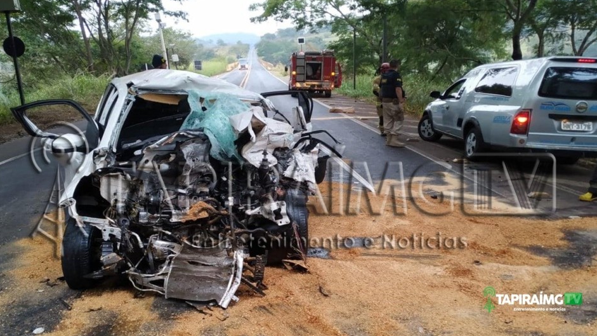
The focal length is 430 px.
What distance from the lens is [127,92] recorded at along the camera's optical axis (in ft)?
14.9

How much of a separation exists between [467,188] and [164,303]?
495 cm

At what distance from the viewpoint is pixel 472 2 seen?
13.3 meters

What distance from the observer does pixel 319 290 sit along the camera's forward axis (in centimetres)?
364

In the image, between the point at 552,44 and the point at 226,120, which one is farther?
the point at 552,44

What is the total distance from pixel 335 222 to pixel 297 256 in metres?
1.33

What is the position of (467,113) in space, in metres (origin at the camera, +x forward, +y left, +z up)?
(8.39, -3.30, 1.07)

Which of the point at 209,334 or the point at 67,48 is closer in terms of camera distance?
the point at 209,334

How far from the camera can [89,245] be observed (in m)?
3.66

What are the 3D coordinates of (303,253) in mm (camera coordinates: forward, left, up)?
(4110, -49, -813)

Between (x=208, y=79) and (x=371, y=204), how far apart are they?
2.75 metres

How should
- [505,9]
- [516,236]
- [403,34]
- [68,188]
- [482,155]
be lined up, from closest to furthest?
[68,188]
[516,236]
[482,155]
[505,9]
[403,34]

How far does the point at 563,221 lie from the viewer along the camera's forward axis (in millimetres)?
5245

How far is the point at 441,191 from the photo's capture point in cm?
654

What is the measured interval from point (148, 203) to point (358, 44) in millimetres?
25870

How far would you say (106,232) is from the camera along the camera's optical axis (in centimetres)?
351

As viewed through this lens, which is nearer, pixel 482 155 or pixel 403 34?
pixel 482 155

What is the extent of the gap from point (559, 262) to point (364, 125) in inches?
362

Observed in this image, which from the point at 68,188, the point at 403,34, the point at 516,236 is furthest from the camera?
the point at 403,34

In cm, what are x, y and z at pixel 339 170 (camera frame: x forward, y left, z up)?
(785, -74, -5)

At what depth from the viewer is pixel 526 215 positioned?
5.48m

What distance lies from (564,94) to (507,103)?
837 mm

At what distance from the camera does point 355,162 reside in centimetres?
841
